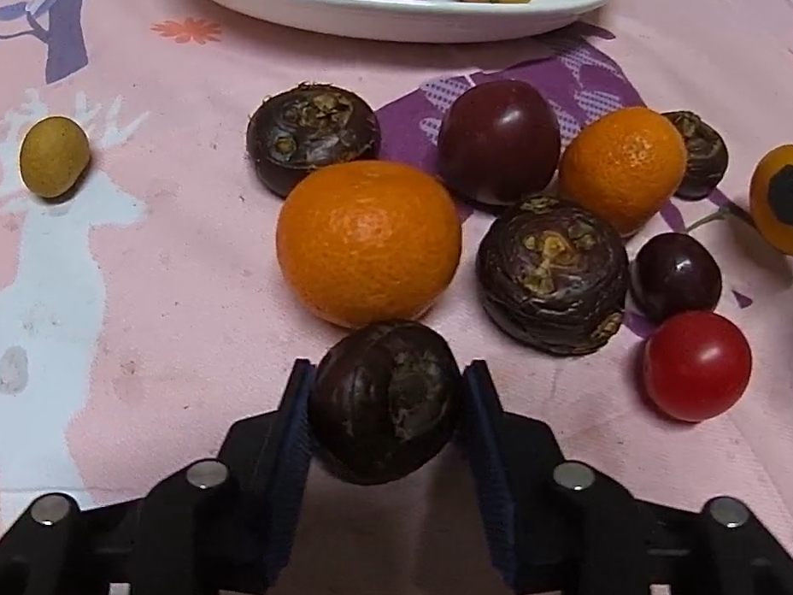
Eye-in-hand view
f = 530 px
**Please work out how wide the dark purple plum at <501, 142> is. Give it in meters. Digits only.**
0.038

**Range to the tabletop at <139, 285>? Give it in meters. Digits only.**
0.138

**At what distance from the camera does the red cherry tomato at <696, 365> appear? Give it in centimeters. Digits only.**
11.2

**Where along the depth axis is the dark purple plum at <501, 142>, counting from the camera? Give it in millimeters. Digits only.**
147

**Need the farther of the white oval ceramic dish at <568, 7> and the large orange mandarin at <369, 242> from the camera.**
white oval ceramic dish

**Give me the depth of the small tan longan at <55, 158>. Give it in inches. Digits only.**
5.8

